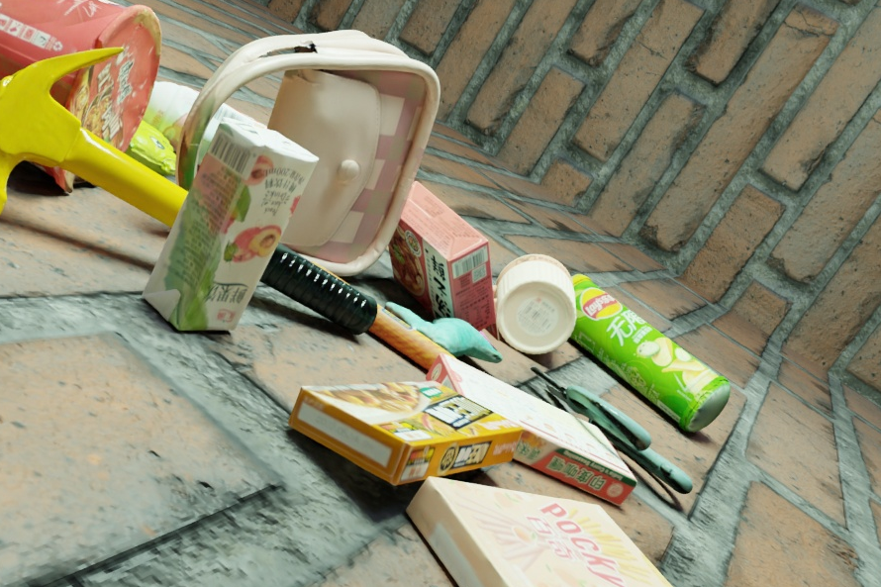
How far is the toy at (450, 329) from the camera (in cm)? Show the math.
Edges: (391, 301), (485, 361)
Physical size across the line of sight ≈ 9.3 cm
Size in the image = √((485 - 391)² + (361 - 301)²) = 112 px
Focal length ≈ 910 px
Depth = focal length × physical size / size in the image = 910 × 9.3 / 112 = 75.6 cm
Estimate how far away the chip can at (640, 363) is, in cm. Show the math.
Edges: (572, 282), (729, 397)
Physical size across the line of sight ≈ 22.0 cm
Size in the image = √((729 - 572)² + (397 - 282)²) = 195 px
Depth = focal length × physical size / size in the image = 910 × 22.0 / 195 = 102.7 cm
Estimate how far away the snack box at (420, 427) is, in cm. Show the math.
Edges: (306, 436), (519, 425)
Physical size across the line of sight ≈ 12.6 cm
Size in the image = √((519 - 306)² + (436 - 425)²) = 213 px
Depth = focal length × physical size / size in the image = 910 × 12.6 / 213 = 53.8 cm
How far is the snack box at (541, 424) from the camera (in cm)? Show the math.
Edges: (427, 377), (636, 478)
Physical size across the line of sight ≈ 17.1 cm
Size in the image = √((636 - 427)² + (478 - 377)²) = 232 px
Depth = focal length × physical size / size in the image = 910 × 17.1 / 232 = 67.1 cm
